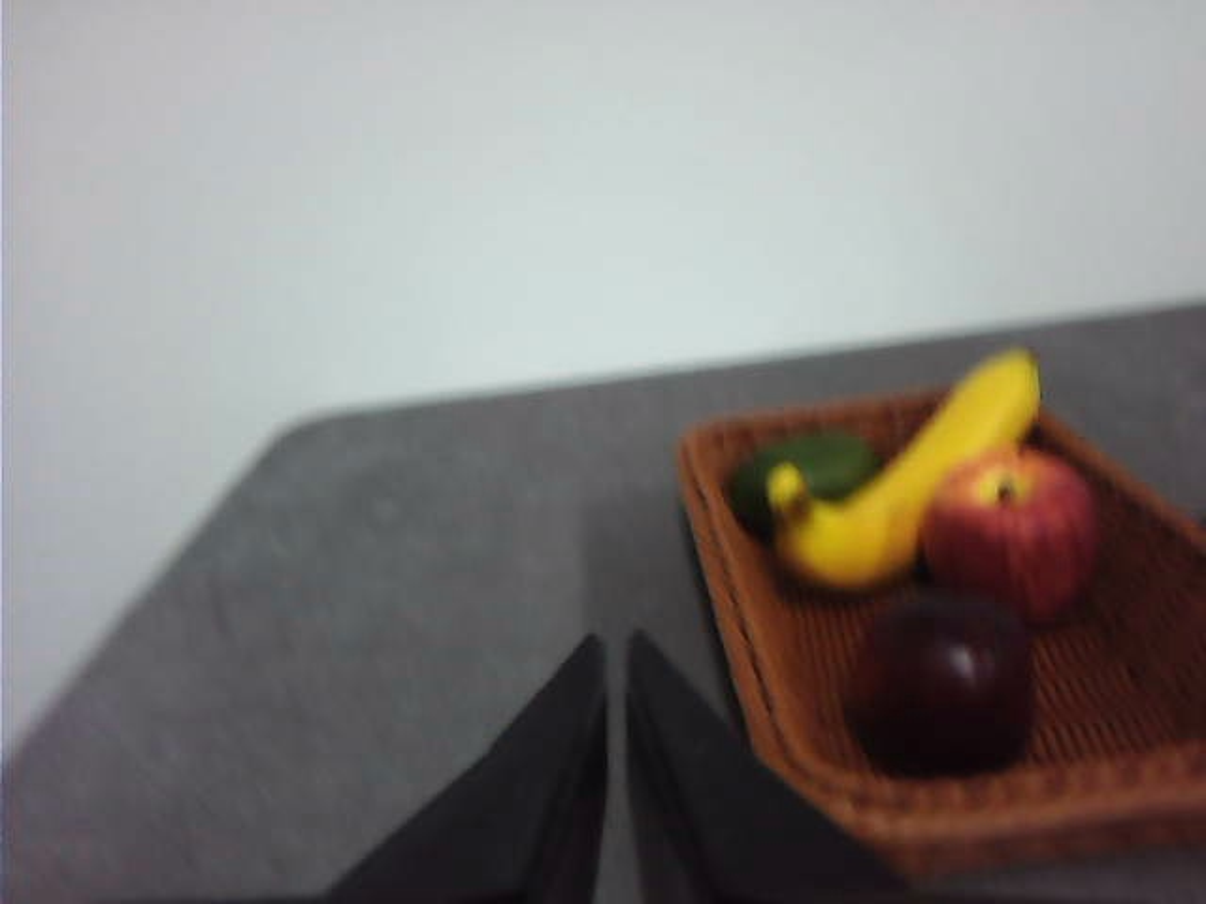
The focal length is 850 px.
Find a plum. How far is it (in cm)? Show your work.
Location: (941, 680)
Edge pixels: (847, 685), (1031, 685)
Size in pixels = 1031 - 847 = 184 px
Physical size ~ 6.4 cm
Depth = focal length * physical size / size in pixels = 850 * 6.4 / 184 = 29.6 cm
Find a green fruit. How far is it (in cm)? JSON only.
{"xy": [833, 458], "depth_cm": 44.1}
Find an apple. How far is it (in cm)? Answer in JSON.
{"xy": [1010, 530], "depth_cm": 34.2}
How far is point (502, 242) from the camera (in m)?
0.703
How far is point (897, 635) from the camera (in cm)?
29.7
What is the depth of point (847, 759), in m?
0.319
